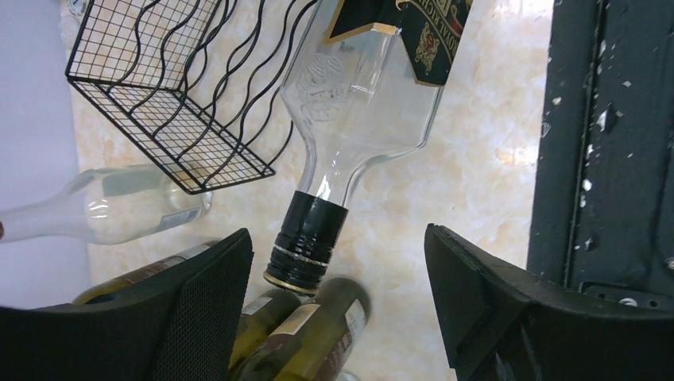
**if the hand moves 20 cm straight ahead, does it still fall short of the rack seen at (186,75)
A: Yes B: No**
A

**Left or right: where is the green wine bottle seen at (303,353) relative to the jaws?
A: right B: left**
B

**How much approach distance remains between the fingertips and the black cap? Give it in centimetres.**
1.3 cm

**Does the black cap sit on the left-hand side of the gripper in this picture?
A: Yes B: No**
A

